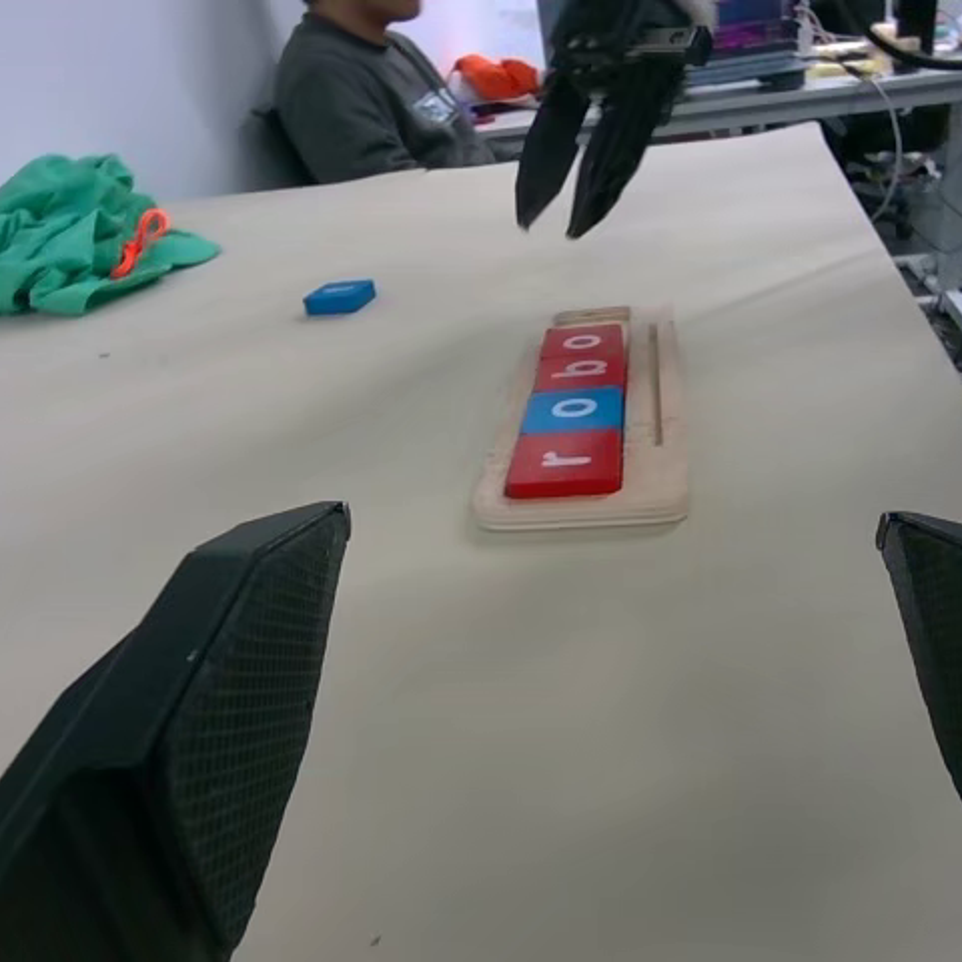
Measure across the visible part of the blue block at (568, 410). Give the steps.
True span ≈ 3.0 cm
Endpoints: (527, 413), (623, 408)
Span in the image = sqrt((623 - 527)^2 + (413 - 408)^2) = 96 px
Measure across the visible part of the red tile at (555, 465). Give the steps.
True span ≈ 3.0 cm
Endpoints: (512, 468), (622, 461)
Span in the image = sqrt((622 - 512)^2 + (468 - 461)^2) = 110 px
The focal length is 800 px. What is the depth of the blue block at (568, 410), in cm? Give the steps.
Depth = focal length * true span / span in the image = 800 * 3.0 / 96 = 25.0 cm
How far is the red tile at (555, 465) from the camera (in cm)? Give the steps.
Depth = focal length * true span / span in the image = 800 * 3.0 / 110 = 21.8 cm
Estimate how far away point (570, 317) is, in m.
0.34
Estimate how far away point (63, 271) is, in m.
0.50
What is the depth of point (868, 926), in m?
0.08
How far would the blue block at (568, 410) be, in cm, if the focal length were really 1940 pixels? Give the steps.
Depth = focal length * true span / span in the image = 1940 * 3.0 / 96 = 60.6 cm
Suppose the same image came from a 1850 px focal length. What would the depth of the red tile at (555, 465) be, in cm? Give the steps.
Depth = focal length * true span / span in the image = 1850 * 3.0 / 110 = 50.5 cm
